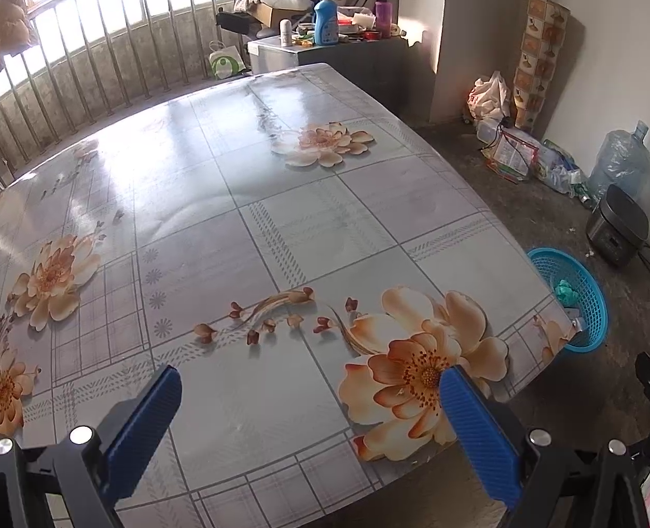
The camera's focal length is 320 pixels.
the surface at (112,514) distance from lens: 38 millimetres
viewer distance to the surface at (536,83): 1085 millimetres
the surface at (207,423) camera range: 158 millimetres
excess range of the surface at (304,86) relative to the surface at (363,342): 256 millimetres
distant one of the surface at (371,215), the surface at (415,329): The surface at (371,215)
d(the surface at (415,329), the surface at (371,215)): 109 millimetres
3D dist the surface at (536,83) to the surface at (207,423): 1705 millimetres
